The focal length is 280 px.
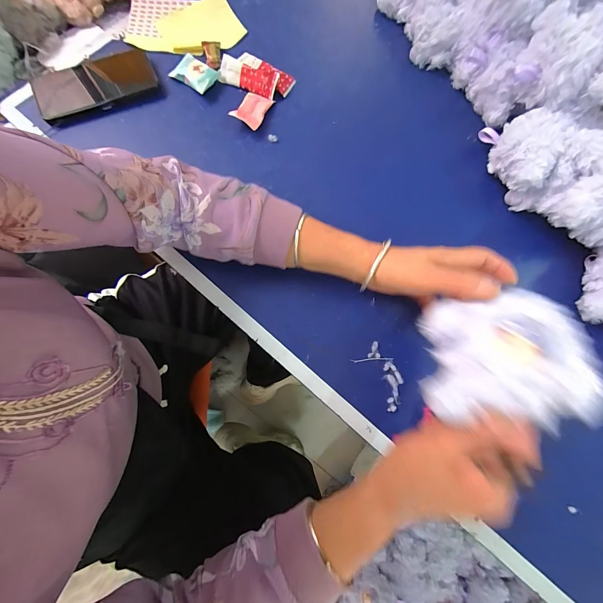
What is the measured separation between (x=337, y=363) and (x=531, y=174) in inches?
13.13

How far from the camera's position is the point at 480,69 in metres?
0.406

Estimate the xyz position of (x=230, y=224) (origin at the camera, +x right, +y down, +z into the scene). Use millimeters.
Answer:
(-78, -84, 304)

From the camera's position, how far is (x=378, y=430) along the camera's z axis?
32.5cm

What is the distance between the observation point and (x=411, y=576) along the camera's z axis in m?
0.662

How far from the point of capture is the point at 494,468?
199 millimetres

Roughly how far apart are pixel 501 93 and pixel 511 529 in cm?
55.6

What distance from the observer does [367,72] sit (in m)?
0.458

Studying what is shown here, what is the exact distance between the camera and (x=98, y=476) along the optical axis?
25.0 cm

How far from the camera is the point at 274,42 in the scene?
0.433 m

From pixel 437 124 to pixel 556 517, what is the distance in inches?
21.35

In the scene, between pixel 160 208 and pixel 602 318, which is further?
pixel 602 318

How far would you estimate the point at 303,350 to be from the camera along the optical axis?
0.343 metres

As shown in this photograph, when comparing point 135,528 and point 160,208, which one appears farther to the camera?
point 135,528

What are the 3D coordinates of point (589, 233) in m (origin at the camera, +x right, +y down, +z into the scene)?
(0.348, -0.083, 0.337)

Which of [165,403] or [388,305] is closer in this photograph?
[388,305]

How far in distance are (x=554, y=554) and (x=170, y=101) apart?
746 mm

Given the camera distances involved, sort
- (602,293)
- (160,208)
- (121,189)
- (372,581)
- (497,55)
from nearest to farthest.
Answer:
1. (121,189)
2. (160,208)
3. (602,293)
4. (497,55)
5. (372,581)

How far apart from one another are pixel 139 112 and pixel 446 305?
1.602 feet

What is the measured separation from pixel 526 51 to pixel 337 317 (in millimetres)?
428

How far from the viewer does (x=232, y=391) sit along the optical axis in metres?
0.851

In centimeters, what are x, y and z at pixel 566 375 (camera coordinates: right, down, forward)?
(20.4, 5.7, 21.5)

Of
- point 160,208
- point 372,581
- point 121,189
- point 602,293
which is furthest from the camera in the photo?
point 372,581
